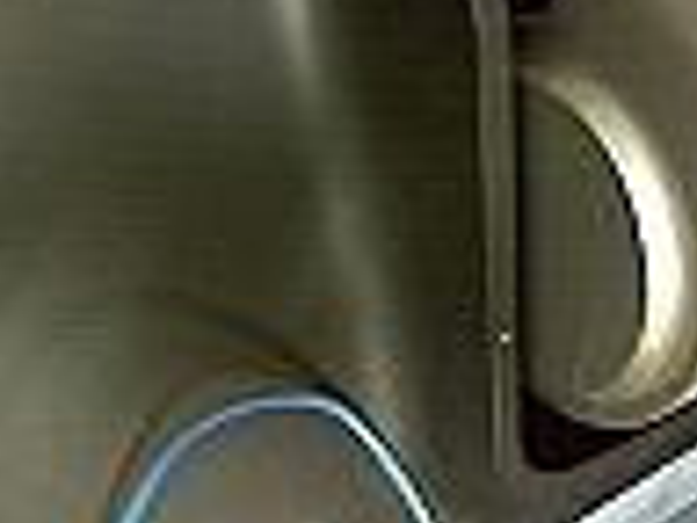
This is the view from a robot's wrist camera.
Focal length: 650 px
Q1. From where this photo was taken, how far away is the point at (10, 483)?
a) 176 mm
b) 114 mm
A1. a

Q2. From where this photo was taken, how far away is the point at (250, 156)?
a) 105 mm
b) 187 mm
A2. b

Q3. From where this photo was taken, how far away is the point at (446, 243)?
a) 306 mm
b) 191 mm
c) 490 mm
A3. b

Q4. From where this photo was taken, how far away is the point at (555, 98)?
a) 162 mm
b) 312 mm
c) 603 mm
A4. a

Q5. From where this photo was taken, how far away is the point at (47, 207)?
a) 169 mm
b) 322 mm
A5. a

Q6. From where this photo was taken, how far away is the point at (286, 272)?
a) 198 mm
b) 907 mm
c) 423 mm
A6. a

